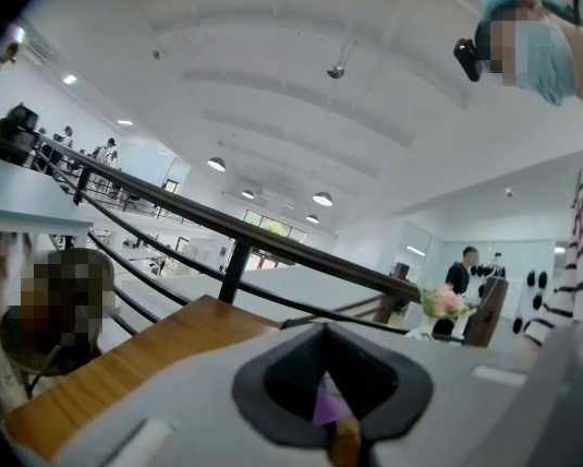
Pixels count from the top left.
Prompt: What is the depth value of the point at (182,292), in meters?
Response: 2.197 meters

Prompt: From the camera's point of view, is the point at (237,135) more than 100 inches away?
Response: Yes

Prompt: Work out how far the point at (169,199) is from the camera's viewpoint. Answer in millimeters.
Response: 665 millimeters

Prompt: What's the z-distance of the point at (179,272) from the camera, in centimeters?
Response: 692.3 centimeters

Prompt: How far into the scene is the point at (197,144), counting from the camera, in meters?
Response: 5.849 meters

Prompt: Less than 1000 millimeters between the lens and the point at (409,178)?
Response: No

